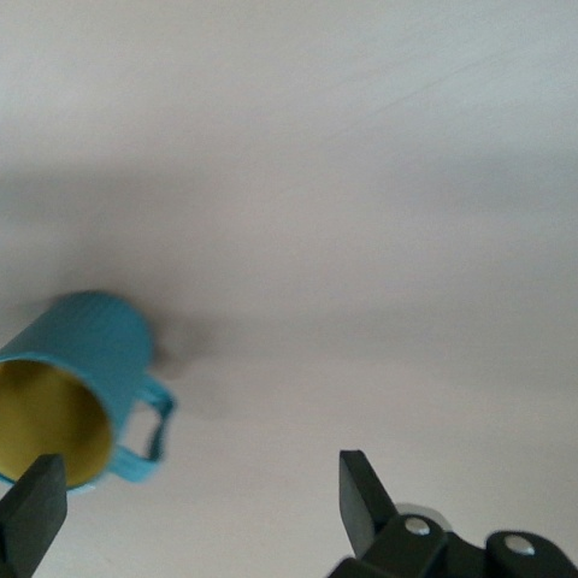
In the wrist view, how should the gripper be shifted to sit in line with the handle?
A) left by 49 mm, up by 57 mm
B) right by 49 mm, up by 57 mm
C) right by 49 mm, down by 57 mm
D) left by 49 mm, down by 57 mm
D
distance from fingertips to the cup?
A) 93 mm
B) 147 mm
B
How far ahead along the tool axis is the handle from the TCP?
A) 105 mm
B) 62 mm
A
